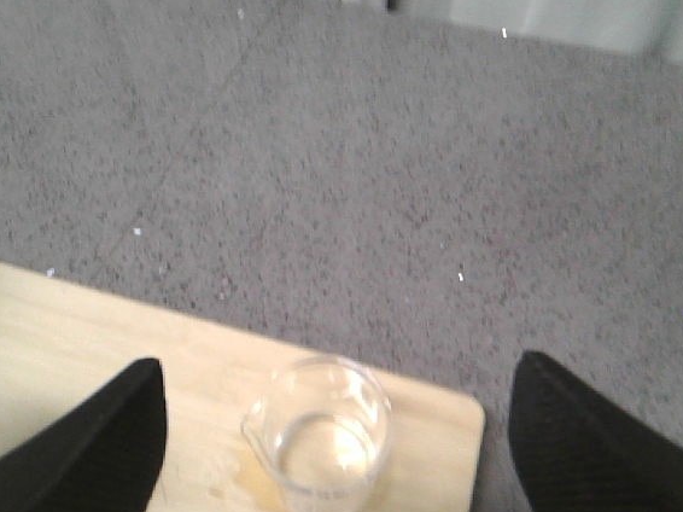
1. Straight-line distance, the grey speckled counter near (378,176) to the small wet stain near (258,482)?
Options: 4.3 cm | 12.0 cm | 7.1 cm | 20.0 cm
20.0 cm
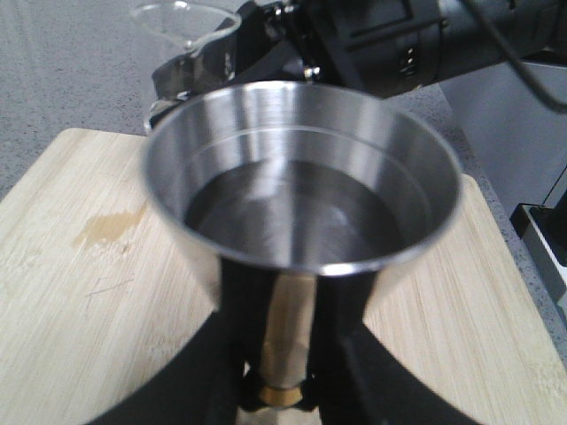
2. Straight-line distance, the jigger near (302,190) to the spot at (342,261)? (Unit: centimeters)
1.7 cm
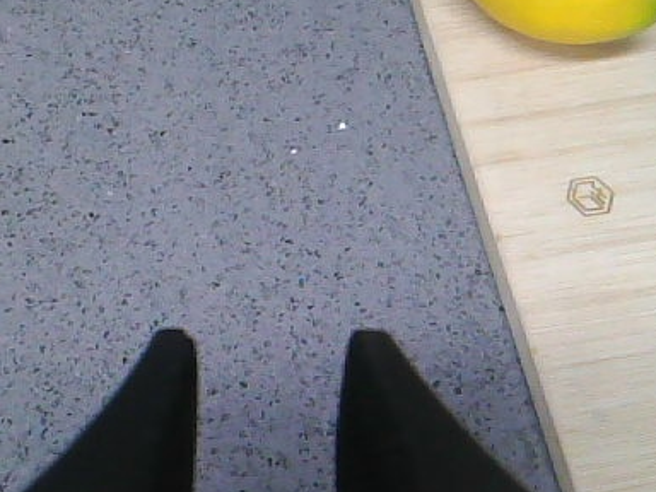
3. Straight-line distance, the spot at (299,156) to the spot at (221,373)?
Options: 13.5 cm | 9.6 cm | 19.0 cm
9.6 cm
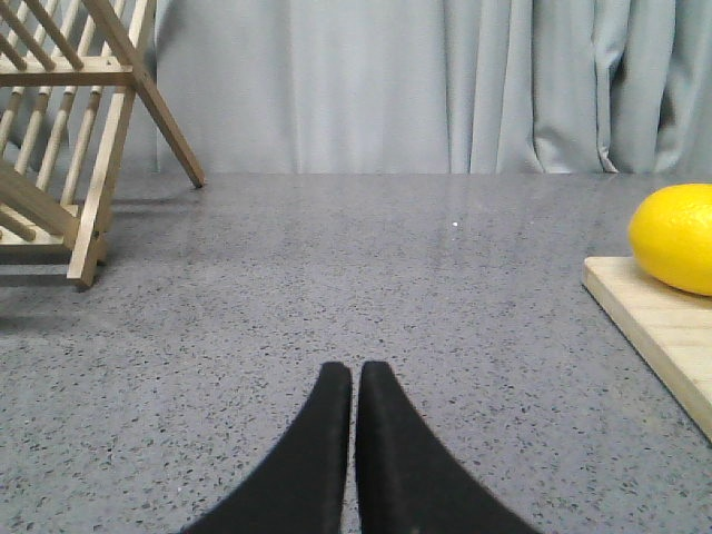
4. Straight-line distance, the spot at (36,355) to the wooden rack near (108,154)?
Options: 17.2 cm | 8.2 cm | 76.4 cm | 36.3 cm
17.2 cm
